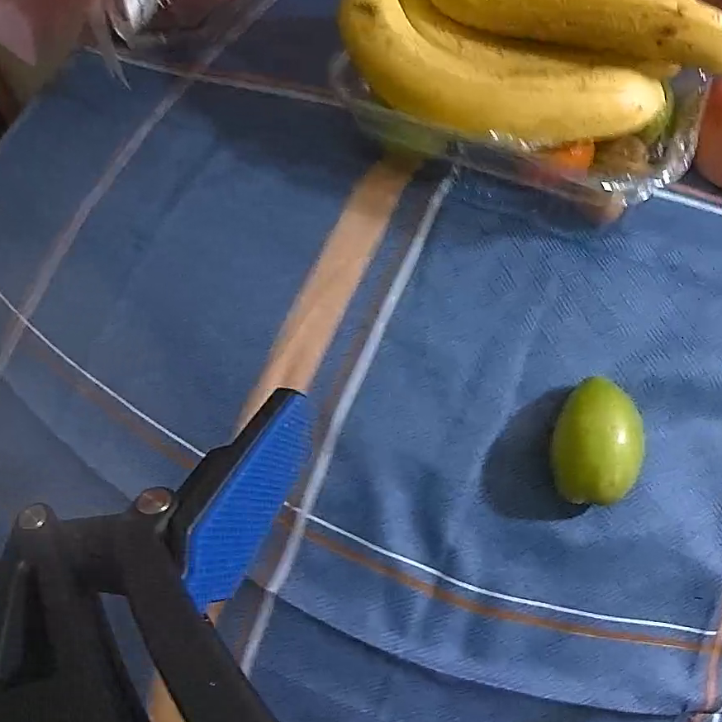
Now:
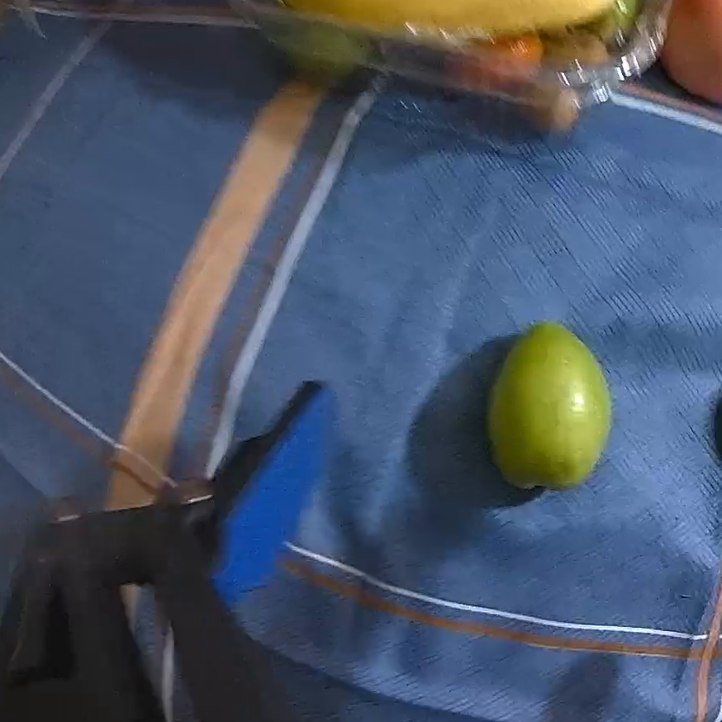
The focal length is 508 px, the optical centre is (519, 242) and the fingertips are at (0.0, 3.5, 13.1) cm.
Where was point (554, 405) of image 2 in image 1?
[603, 438]
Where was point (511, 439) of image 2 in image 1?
[568, 464]
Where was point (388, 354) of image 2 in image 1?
[469, 399]
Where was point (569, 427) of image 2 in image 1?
[614, 455]
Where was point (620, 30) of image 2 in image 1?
[660, 140]
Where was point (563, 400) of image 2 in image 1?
[610, 434]
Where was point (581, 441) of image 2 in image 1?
[622, 467]
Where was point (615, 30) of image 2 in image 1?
[656, 139]
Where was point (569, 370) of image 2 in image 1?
[615, 411]
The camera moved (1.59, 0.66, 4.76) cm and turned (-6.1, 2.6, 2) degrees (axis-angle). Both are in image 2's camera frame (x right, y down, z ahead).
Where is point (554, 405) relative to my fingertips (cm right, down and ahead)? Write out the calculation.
Same point in image 1: (603, 438)
Lens distortion: too large to triangulate
Depth by eye ~ 13.8 cm
Right of the camera ~ 1.0 cm
Down from the camera ~ 4.6 cm
From the fingertips = (right, down, depth) - fingertips = (1.0, 4.6, 13.8) - (0.0, 3.5, 13.1) = (1.0, 1.1, 0.7) cm
If I closed now, would that point be between the fingertips? maybe
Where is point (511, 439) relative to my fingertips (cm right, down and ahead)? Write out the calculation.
Same point in image 1: (568, 464)
Lens distortion: too large to triangulate
Depth by eye ~ 13.7 cm
Right of the camera ~ -0.2 cm
Down from the camera ~ 5.6 cm
From the fingertips = (right, down, depth) - fingertips = (-0.2, 5.6, 13.7) - (0.0, 3.5, 13.1) = (-0.2, 2.1, 0.6) cm
If I closed now, would that point be between the fingertips? no
